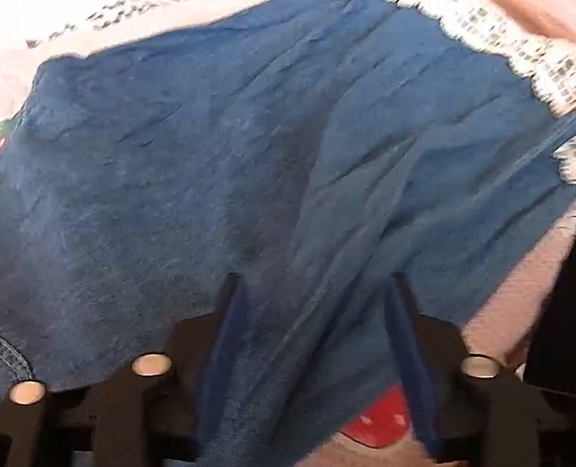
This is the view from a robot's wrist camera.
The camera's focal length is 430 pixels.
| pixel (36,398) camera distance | 6.9 centimetres. |
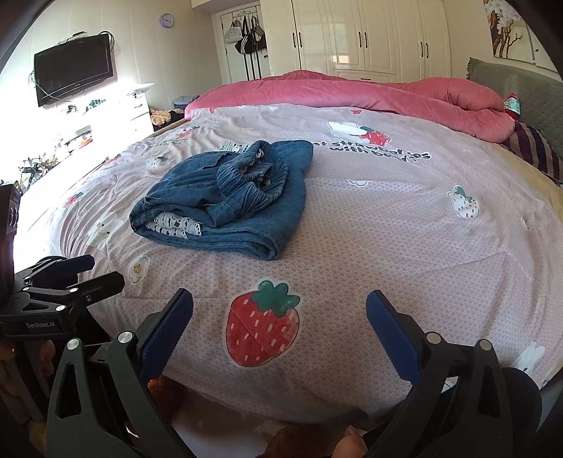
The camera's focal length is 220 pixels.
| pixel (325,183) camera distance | 26.8 centimetres. |
